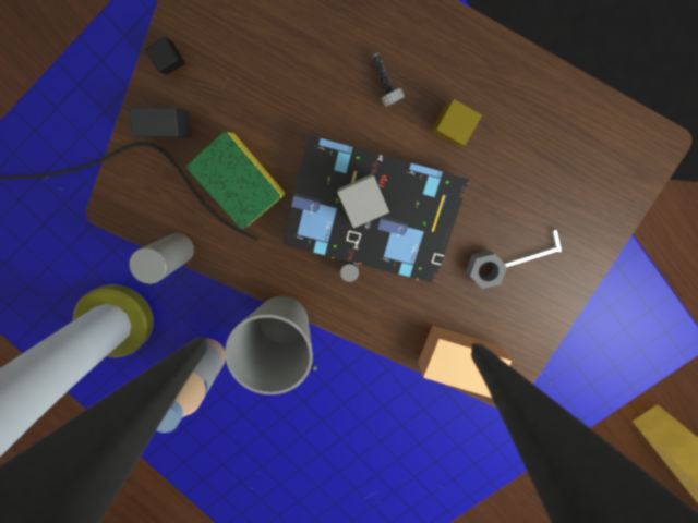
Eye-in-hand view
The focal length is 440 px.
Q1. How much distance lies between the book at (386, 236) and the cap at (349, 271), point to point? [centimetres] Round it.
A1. 6 cm

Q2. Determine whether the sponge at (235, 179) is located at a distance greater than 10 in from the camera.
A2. Yep

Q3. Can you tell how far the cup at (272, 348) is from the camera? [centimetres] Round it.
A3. 54 cm

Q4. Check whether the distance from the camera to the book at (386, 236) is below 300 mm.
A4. Nope

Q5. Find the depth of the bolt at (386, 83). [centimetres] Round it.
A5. 47 cm

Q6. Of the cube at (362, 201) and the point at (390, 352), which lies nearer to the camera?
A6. The cube at (362, 201)

